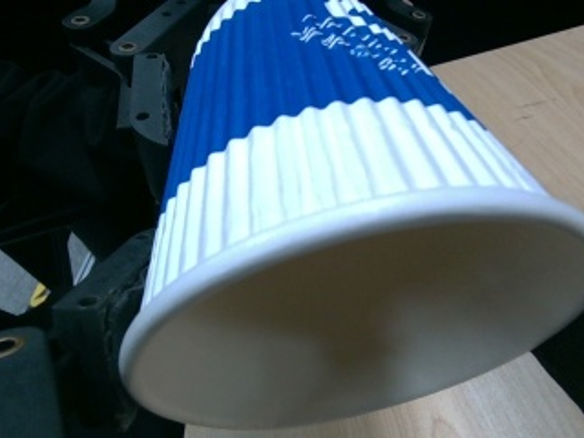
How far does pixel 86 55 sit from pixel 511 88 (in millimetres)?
411

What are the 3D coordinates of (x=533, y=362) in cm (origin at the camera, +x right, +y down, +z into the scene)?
(12.1, 7.2, 19.2)

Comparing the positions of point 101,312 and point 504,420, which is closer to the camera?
point 101,312

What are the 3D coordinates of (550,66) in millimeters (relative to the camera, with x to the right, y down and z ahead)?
(279, -165, 412)

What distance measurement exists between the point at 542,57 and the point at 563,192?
0.813 feet

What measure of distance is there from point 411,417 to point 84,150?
1.042 ft

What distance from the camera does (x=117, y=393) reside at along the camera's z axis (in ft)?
0.214

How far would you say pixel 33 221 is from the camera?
1.302ft

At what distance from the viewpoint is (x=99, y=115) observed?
307mm

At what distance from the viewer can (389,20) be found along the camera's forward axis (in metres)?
0.141

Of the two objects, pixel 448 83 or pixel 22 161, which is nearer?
pixel 22 161

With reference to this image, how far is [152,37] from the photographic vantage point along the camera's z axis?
11.6 cm

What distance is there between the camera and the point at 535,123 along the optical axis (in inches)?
13.49

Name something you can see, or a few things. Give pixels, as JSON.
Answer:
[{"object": "cup", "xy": [325, 183]}]

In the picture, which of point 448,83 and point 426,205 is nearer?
point 426,205

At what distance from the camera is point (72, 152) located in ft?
1.125

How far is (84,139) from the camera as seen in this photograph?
1.097 ft

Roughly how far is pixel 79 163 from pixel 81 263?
1.056 m
